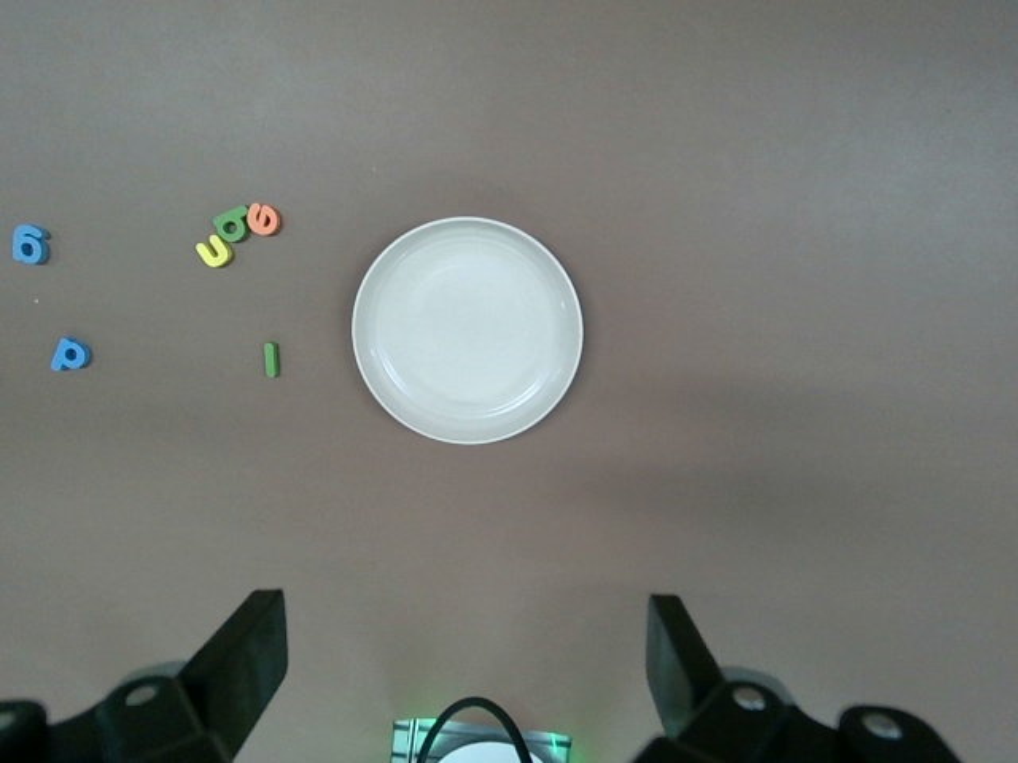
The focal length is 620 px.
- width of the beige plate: 0.200 meters
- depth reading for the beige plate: 0.550 meters
